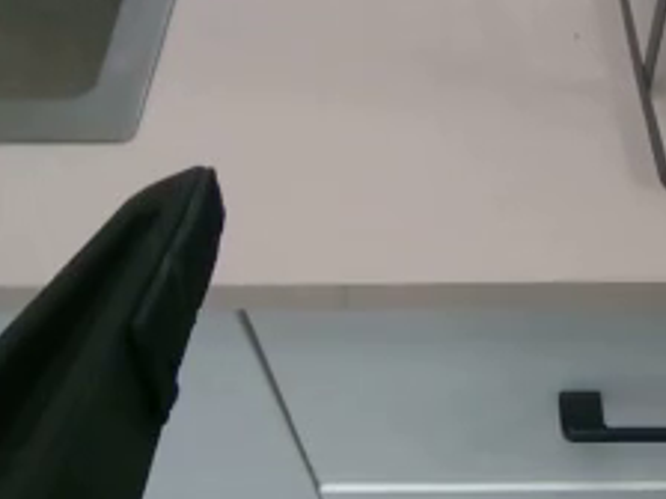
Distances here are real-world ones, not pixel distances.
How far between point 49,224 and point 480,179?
15.8cm

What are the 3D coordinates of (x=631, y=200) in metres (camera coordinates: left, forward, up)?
(-0.109, 0.348, 0.018)

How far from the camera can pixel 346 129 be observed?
39.3 cm

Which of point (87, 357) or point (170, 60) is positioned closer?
point (87, 357)

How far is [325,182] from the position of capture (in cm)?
37.5

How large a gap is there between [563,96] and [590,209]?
0.06 meters

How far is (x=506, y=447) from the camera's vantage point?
1.455 ft

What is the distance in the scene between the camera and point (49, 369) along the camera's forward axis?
0.10 meters

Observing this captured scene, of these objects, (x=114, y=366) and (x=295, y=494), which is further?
(x=295, y=494)

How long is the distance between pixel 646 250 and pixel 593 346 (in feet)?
0.16

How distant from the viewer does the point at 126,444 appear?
105 millimetres

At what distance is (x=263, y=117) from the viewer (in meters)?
0.40

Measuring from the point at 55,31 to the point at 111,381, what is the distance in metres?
0.65

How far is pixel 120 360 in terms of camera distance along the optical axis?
0.340 ft

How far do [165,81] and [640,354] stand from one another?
225 mm

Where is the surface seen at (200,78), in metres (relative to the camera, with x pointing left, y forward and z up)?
(0.053, 0.424, 0.071)

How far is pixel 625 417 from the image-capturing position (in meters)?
0.41

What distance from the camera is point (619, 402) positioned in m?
0.40

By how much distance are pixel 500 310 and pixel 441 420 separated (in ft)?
0.34

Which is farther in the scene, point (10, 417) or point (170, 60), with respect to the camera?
point (170, 60)

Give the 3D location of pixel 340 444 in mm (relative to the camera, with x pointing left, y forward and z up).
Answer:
(-5, 455, -88)
